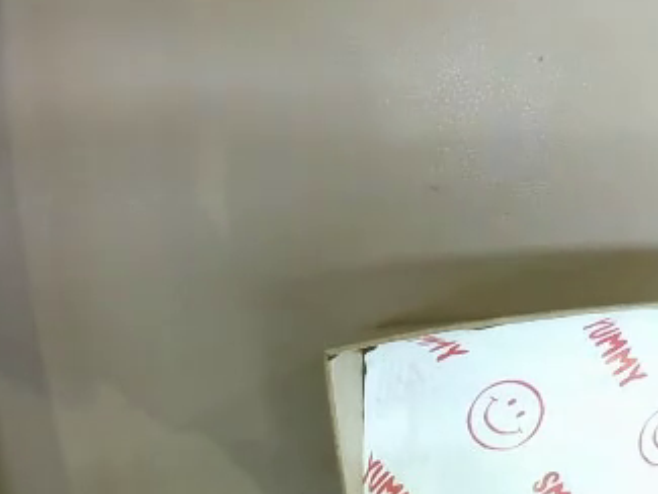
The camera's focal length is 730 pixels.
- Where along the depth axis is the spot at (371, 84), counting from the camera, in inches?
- Roughly 5.6 inches.
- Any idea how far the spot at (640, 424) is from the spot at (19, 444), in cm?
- It's about 15.0 centimeters.
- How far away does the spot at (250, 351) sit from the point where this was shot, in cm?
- Roughly 15.6 centimeters.
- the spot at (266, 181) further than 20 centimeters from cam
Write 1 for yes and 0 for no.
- 0
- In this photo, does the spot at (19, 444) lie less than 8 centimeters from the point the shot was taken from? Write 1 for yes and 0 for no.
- 0
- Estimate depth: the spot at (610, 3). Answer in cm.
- I'd estimate 14.0 centimeters.
